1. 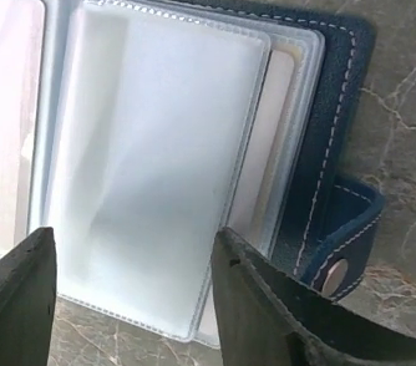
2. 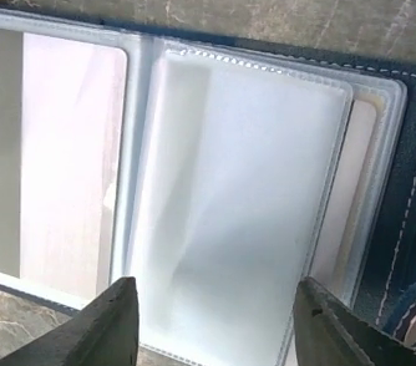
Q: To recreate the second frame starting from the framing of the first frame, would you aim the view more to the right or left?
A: left
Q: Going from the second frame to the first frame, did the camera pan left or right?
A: right
